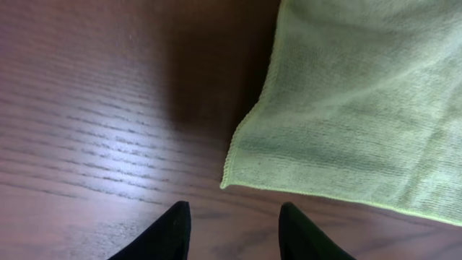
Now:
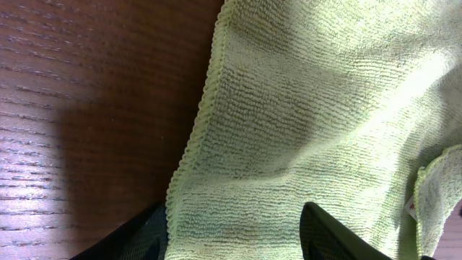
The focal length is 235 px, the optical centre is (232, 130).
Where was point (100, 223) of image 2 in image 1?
[189, 131]
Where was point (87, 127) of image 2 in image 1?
[186, 65]
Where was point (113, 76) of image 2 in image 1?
[204, 31]
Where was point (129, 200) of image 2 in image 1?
[207, 118]
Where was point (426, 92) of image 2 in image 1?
out of view
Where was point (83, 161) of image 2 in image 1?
[182, 87]
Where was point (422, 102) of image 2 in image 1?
out of view
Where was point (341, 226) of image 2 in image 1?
on the gripper
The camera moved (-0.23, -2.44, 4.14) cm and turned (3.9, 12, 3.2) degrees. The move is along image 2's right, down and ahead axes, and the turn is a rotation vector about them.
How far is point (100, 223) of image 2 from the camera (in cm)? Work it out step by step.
In image 1: (189, 131)
Lens distortion: small
Corrected for the turn = (189, 131) rotated by (-3.9, -12, -3.2) degrees = (136, 152)
Parallax in y = 152 − 223 = -71 px
Pixels from centre = 152 − 130 = 22 px
Depth = (focal length × move down − pixels from centre × move ahead) ÷ parallax = (235 × (-2.44) − 22 × 4.14) ÷ (-71) = (-573.4 − 91.08) ÷ (-71) = -664.48 ÷ (-71) = 9.4 cm
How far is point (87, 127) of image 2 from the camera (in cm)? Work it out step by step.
In image 1: (186, 65)
Lens distortion: small
Corrected for the turn = (186, 65) rotated by (-3.9, -12, -3.2) degrees = (130, 82)
Parallax in y = 82 − 127 = -45 px
Pixels from centre = 82 − 130 = -48 px
Depth = (focal length × move down − pixels from centre × move ahead) ÷ parallax = (235 × (-2.44) − (-48) × 4.14) ÷ (-45) = (-573.4 − (-198.72)) ÷ (-45) = -374.68 ÷ (-45) = 8.3 cm
